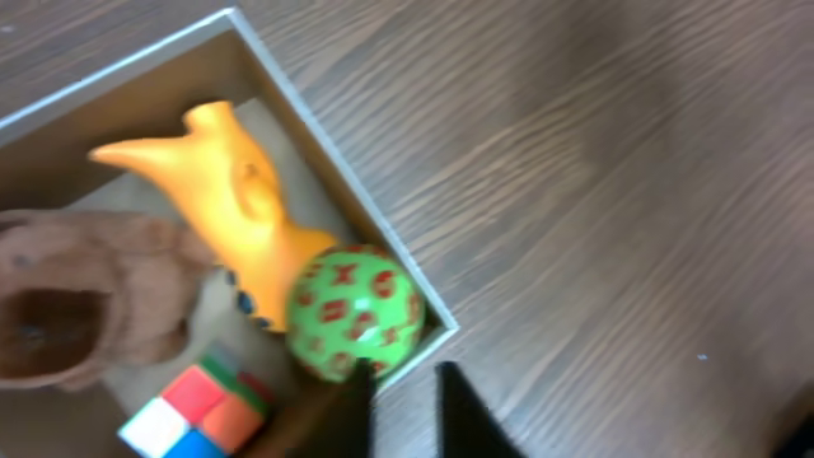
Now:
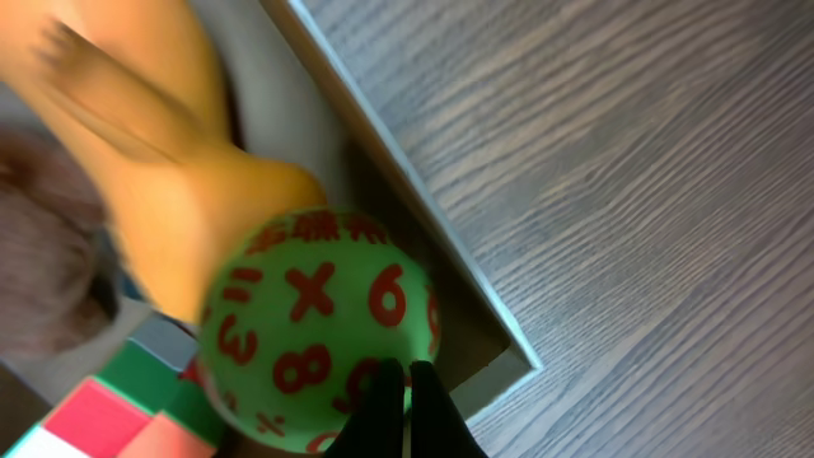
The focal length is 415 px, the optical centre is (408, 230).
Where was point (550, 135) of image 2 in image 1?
[472, 223]
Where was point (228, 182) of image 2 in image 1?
[288, 244]
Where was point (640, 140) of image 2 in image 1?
[530, 225]
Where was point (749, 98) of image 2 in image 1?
[595, 199]
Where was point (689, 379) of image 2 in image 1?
[589, 393]
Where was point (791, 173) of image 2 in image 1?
[631, 245]
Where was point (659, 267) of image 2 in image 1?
[554, 309]
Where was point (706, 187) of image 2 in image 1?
[577, 254]
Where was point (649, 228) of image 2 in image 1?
[544, 282]
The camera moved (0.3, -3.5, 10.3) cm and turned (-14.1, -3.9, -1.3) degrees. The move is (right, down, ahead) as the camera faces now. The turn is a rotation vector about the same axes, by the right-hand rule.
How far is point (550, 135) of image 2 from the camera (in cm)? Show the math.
Same point in image 1: (472, 223)
Lens distortion: small
With the camera's turn undone = (472, 223) rotated by (14.1, 3.9, 1.3) degrees = (506, 119)
Disparity in x = 506 - 550 = -44 px
Pixels from centre = 506 - 408 = 98 px
Depth = (focal length × move right - pixels from centre × move ahead) / disparity = (415 × 0.3 - 98 × 10.3) / (-44) = (124.5 - 1009.4) / (-44) = -884.9 / (-44) = 20.1 cm
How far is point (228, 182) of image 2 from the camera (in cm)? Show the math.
Same point in image 1: (288, 244)
Lens distortion: small
With the camera's turn undone = (288, 244) rotated by (14.1, 3.9, 1.3) degrees = (317, 139)
Disparity in x = 317 - 228 = 89 px
Pixels from centre = 317 - 408 = -91 px
Depth = (focal length × move right - pixels from centre × move ahead) / disparity = (415 × 0.3 - (-91) × 10.3) / 89 = (124.5 - (-937.3)) / 89 = 1061.8 / 89 = 11.9 cm
